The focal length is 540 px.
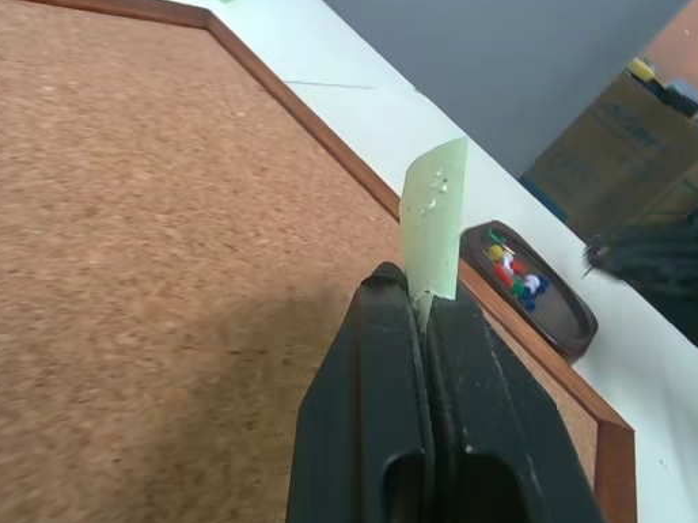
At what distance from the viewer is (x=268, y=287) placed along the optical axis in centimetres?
15.5

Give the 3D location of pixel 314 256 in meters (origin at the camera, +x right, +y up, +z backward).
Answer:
(-0.012, 0.002, -0.182)

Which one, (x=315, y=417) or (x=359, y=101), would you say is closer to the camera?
(x=315, y=417)

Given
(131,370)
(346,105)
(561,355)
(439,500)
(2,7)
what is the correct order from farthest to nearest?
(346,105) > (561,355) > (2,7) > (131,370) > (439,500)

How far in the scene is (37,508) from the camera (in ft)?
0.281

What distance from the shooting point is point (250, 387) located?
0.127 m

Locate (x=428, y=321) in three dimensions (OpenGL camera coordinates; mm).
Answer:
(12, -9, -80)

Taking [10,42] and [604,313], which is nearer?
[10,42]

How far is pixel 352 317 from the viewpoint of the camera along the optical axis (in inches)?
3.09

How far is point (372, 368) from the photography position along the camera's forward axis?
0.219 ft

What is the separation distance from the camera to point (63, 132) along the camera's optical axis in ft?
0.485

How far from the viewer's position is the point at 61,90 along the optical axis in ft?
0.526

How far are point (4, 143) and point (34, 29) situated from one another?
66 mm

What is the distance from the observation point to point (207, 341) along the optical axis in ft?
0.421

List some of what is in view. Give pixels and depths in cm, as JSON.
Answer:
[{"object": "green note", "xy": [433, 224], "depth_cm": 8.9}]

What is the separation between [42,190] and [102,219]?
15 mm

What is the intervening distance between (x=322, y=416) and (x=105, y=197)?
0.341ft

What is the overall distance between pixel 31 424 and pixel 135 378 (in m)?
0.021
